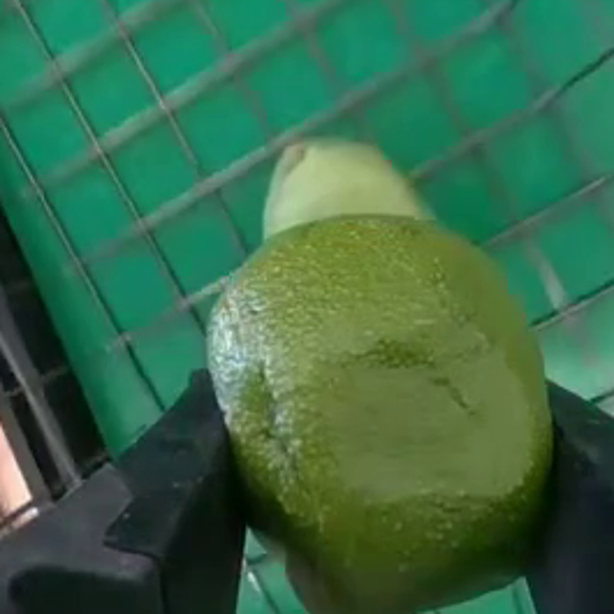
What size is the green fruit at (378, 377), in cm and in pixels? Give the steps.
Actual span ≈ 4.5 cm
Edge pixels: (336, 219), (440, 606)
Span in the image = √((440 − 336)² + (606 − 219)²) = 401 px
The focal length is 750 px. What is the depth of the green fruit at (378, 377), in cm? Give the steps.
Depth = focal length × actual span ÷ span in the image = 750 × 4.5 ÷ 401 = 8.4 cm
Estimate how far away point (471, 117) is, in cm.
22.6
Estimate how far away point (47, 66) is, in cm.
25.3
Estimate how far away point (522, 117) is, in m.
0.223
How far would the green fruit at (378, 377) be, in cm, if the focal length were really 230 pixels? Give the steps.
Depth = focal length × actual span ÷ span in the image = 230 × 4.5 ÷ 401 = 2.6 cm
